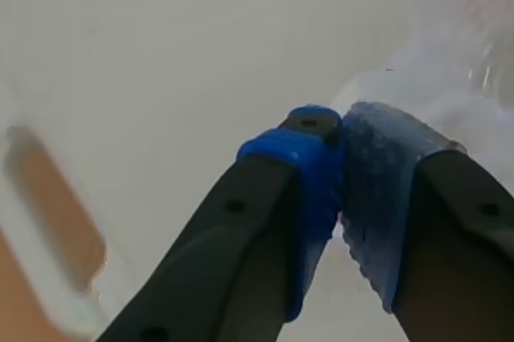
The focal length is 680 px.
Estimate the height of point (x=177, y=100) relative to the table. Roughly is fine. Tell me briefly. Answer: Its height is 0 cm.
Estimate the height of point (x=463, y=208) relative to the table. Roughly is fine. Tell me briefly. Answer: Its height is 18 cm.
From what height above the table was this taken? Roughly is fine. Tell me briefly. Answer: It's 27 cm up.
